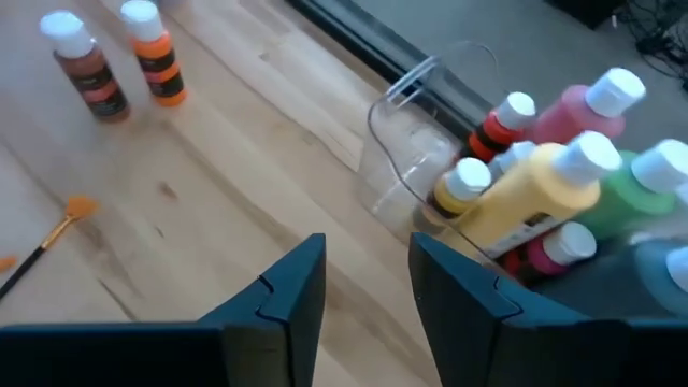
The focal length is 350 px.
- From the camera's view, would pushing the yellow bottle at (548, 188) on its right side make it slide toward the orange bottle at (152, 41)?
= yes
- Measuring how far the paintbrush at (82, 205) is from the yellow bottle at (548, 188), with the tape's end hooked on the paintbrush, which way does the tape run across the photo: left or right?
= right
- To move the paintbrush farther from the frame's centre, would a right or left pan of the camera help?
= right
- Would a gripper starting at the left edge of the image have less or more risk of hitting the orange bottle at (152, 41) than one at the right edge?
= more
